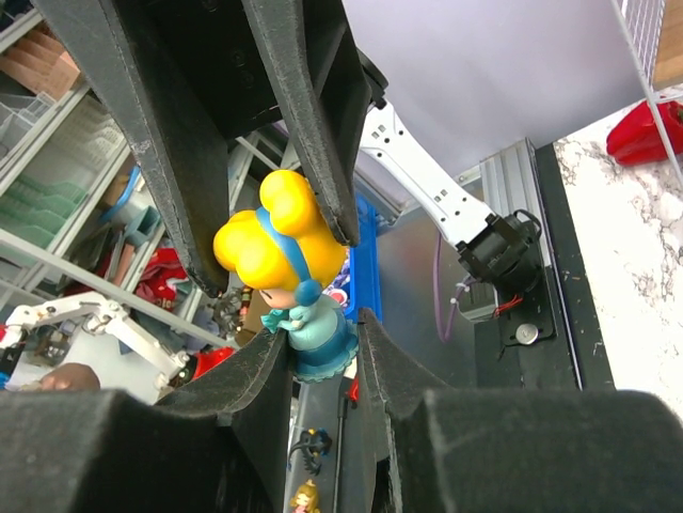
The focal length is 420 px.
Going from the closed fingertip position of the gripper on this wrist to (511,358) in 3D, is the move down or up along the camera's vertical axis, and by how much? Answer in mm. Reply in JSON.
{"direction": "down", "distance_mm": 114}

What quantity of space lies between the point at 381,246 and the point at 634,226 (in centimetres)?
46.6

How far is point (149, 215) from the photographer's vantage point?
2.096m

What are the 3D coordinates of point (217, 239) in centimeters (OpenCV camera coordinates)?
(-3.1, -0.5, 10.3)

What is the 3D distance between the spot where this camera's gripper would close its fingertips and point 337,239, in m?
0.056

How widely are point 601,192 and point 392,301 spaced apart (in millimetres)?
378

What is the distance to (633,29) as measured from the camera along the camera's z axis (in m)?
0.304

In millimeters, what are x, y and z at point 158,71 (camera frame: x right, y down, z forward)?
(-50, -51, 112)

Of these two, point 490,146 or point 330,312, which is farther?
point 490,146

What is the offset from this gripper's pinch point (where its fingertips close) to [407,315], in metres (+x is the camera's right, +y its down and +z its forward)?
(0.116, 0.080, 0.587)

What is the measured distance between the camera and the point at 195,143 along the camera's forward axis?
11.9cm

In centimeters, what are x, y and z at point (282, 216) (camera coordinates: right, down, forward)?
(-1.4, -1.0, 9.5)

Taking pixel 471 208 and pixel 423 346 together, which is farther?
pixel 423 346

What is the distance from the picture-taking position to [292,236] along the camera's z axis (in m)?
0.098

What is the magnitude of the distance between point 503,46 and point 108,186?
6.444 feet

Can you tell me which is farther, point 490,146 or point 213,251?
point 490,146

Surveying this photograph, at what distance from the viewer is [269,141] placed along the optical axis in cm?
306.5

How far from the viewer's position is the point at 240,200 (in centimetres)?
323.6

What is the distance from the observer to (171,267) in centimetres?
206.0

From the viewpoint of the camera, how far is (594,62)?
2.041ft

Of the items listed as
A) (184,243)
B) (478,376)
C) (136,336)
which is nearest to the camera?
(184,243)

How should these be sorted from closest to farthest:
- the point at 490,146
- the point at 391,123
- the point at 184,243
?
the point at 184,243 < the point at 391,123 < the point at 490,146

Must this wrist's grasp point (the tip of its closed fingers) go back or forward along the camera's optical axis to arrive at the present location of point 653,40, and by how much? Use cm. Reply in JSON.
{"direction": "forward", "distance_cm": 19.1}

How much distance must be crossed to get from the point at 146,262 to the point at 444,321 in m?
1.723

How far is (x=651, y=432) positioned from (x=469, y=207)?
493mm

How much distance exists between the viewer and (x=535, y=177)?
699 millimetres

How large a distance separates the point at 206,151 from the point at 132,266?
6.753 ft
